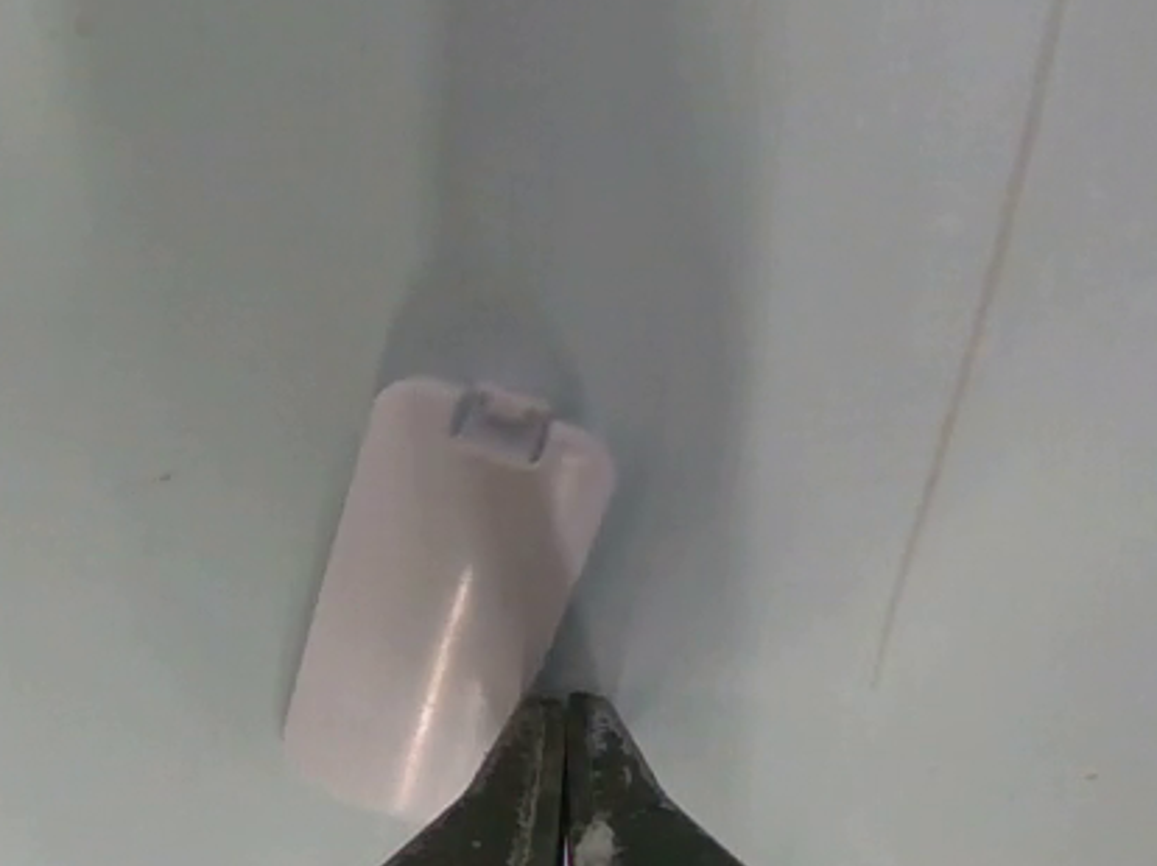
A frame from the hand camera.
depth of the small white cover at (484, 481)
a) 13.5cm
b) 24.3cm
a
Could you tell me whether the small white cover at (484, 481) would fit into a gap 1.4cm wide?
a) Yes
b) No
b
